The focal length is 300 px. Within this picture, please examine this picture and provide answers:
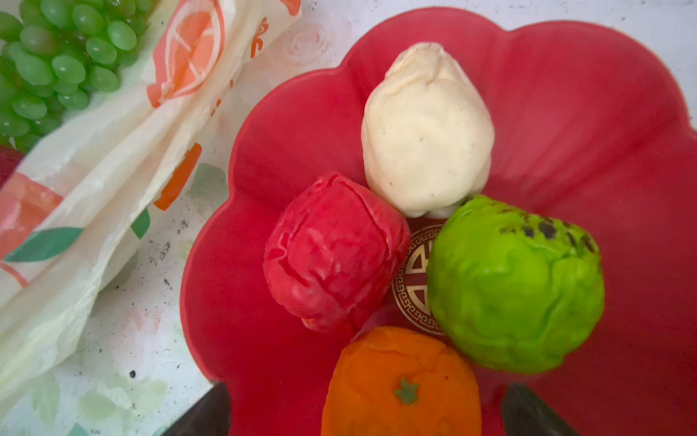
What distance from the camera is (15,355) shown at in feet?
0.494

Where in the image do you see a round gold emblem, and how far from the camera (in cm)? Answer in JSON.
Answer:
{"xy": [413, 279], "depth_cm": 17.5}

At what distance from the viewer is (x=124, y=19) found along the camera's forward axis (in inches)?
10.52

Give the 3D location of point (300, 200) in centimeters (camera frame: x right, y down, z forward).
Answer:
(-2.1, -0.7, 14.1)

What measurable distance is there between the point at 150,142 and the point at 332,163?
0.091 m

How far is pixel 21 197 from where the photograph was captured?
0.451ft

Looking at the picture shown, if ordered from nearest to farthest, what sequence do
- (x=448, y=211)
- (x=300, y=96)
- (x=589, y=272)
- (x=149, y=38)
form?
1. (x=589, y=272)
2. (x=448, y=211)
3. (x=300, y=96)
4. (x=149, y=38)

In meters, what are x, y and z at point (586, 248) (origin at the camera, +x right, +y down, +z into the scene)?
(0.087, 0.010, 0.104)

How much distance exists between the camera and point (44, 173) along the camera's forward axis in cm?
13.9

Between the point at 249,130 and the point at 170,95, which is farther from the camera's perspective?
the point at 249,130

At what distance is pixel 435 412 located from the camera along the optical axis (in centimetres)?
10.7

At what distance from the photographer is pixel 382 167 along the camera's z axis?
13.7 cm

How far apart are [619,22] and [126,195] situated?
30.1 cm

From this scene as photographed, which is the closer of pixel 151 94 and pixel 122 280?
pixel 151 94

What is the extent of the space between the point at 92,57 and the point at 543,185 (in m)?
0.338

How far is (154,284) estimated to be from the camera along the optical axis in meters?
0.219

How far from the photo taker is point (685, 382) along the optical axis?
0.113 meters

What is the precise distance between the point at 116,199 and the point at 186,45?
74 mm
